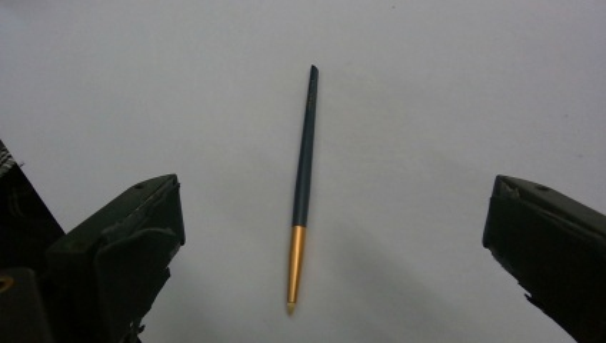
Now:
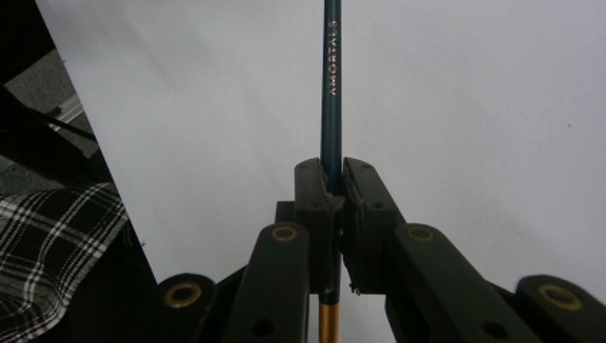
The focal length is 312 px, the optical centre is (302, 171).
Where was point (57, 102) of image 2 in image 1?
out of view
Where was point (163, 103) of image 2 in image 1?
[44, 46]
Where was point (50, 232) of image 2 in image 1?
out of view
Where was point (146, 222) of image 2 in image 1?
[25, 144]
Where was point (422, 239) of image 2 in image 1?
on the gripper
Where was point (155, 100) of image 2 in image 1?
[34, 45]
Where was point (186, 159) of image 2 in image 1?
[70, 85]
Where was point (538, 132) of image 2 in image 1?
[374, 14]
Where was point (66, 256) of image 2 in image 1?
out of view
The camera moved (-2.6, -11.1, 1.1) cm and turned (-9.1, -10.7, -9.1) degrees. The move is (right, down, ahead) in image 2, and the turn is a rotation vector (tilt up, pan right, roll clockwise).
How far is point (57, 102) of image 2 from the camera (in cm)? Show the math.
Match in image 1: out of view, so can't triangulate
Depth by eye ≈ 116.7 cm
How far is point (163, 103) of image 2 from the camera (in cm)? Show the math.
Match in image 1: (44, 46)
Lens distortion: small
Corrected for the turn = (44, 46) rotated by (9.1, 10.7, 9.1) degrees = (138, -31)
Parallax in y = -31 - 103 = -134 px
Pixels from centre = -31 - 171 = -202 px
Depth = (focal length × move down - pixels from centre × move ahead) / parallax = (312 × (-11.1) - (-202) × 1.1) / (-134) = (-3463.2 - (-222.2)) / (-134) = -3241 / (-134) = 24.2 cm
